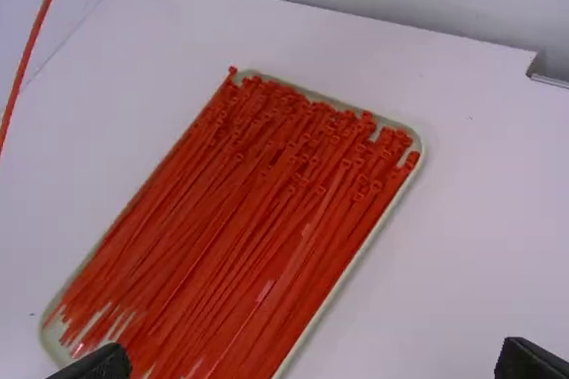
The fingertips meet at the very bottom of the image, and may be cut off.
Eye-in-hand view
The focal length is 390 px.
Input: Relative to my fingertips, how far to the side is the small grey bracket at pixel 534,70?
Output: Maybe 20.1 cm right.
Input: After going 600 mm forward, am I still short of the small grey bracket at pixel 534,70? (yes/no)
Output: no
